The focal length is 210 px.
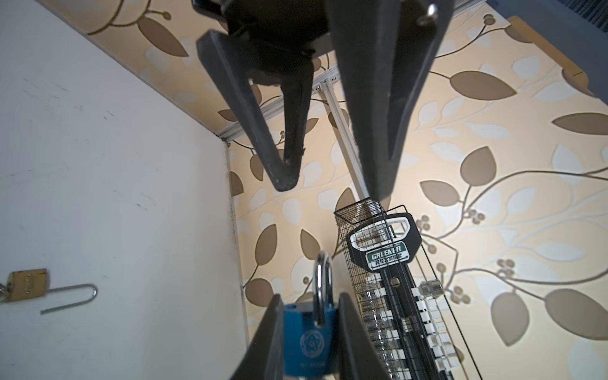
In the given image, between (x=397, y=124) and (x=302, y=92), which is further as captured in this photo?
(x=302, y=92)

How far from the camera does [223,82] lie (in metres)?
0.099

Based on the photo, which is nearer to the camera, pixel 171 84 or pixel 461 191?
pixel 461 191

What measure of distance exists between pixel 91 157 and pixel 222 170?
352 millimetres

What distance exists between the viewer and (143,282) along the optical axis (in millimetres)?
367

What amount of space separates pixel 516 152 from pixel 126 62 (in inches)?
39.04

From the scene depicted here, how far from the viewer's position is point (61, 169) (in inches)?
12.65

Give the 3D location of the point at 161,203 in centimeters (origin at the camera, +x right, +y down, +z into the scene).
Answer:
(-32.2, 3.8, 45.5)

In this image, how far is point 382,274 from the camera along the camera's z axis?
0.374 m

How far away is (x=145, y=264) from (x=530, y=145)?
84.4 cm

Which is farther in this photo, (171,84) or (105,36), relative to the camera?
(171,84)

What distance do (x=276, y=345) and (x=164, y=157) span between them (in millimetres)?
571

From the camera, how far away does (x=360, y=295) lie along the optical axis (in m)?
0.371

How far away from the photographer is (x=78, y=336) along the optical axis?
0.275 meters

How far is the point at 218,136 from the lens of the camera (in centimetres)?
80.3

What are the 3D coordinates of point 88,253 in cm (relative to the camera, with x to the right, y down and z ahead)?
(-33.0, 9.5, 31.3)

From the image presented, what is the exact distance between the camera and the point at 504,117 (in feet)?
1.755
